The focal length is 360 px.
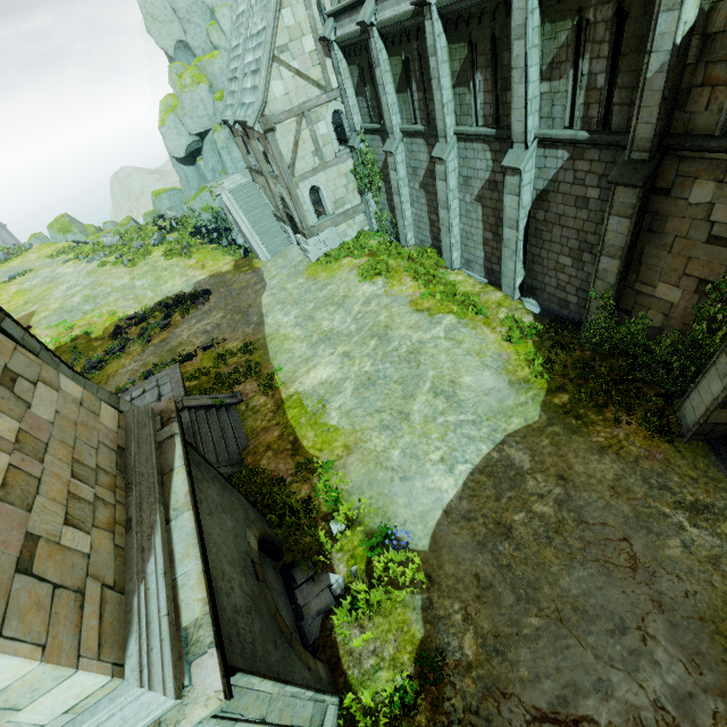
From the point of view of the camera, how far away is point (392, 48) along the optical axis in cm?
1423

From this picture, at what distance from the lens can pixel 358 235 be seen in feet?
72.7

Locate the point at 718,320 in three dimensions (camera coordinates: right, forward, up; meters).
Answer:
(8.58, 8.78, 1.03)

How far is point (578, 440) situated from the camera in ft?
32.4

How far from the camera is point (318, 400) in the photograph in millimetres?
13141

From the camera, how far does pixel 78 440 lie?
517 cm

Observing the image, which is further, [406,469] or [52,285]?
[52,285]

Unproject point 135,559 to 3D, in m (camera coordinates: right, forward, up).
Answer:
(-2.83, 4.52, -2.44)

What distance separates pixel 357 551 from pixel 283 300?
1418cm

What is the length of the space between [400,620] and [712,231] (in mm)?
11224

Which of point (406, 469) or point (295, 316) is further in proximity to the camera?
point (295, 316)

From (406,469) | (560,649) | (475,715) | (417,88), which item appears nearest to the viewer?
(475,715)

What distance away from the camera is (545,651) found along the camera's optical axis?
7.09 metres

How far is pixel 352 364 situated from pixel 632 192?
31.7 ft

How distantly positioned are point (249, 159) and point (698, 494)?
27434 mm

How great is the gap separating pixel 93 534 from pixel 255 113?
1876cm

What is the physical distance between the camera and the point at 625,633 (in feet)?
22.8

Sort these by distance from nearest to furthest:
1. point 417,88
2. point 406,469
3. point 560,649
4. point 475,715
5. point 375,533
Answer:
point 475,715 → point 560,649 → point 375,533 → point 406,469 → point 417,88

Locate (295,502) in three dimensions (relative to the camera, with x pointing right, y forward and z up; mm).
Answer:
(-1852, 9961, -3813)

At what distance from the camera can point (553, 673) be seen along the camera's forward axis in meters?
6.84

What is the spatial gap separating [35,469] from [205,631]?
2.68m

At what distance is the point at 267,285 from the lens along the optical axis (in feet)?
71.6

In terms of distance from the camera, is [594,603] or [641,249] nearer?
[594,603]
